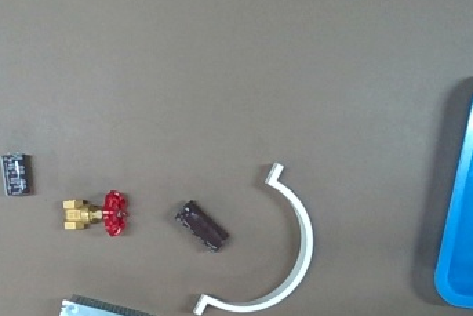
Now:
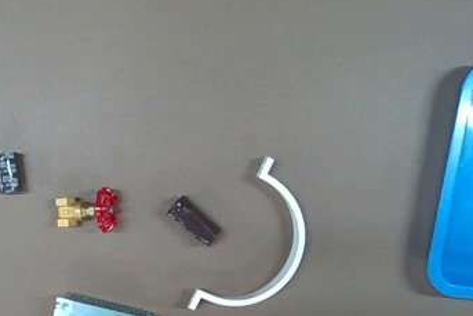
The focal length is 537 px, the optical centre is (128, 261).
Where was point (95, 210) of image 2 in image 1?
[103, 213]
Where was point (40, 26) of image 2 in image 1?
[51, 28]
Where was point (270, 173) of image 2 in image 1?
[279, 179]
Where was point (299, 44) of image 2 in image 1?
[311, 51]
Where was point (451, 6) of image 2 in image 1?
[464, 15]
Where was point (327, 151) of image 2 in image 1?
[336, 158]
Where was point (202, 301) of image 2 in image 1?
[208, 306]
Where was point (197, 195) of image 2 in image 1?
[206, 200]
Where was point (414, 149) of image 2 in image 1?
[423, 158]
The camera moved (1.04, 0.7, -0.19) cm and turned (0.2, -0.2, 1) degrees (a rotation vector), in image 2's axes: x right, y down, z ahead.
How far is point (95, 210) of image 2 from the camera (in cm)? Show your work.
In image 1: (103, 213)
Lens distortion: small
Without the rotation = (103, 213) rotated by (-0.2, 0.2, -1) degrees = (104, 215)
Parallax in x = 104 - 95 = 9 px, too small to triangulate
Estimated depth ~ 60.7 cm
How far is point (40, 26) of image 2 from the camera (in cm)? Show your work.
In image 1: (51, 28)
Lens distortion: small
Without the rotation = (51, 28) rotated by (-0.2, 0.2, -1) degrees = (49, 32)
Parallax in x = 49 - 40 = 9 px, too small to triangulate
Estimated depth ~ 61.6 cm
